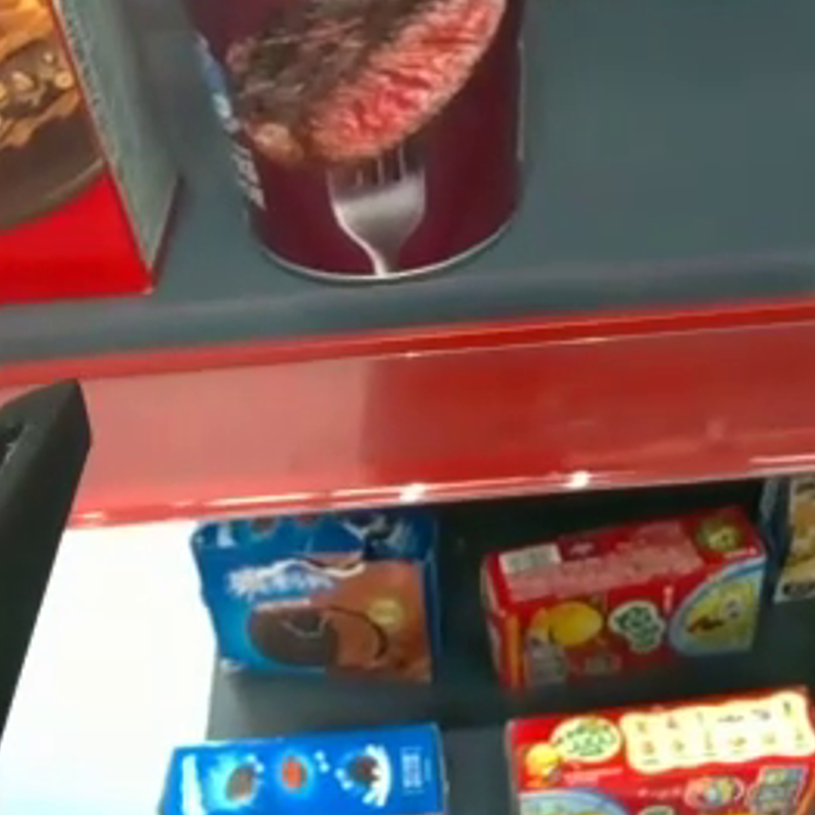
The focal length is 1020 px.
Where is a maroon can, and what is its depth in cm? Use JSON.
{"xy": [354, 7], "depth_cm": 17.8}
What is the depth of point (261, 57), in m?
0.187
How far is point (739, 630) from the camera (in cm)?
51.0
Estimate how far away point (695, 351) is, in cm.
21.7
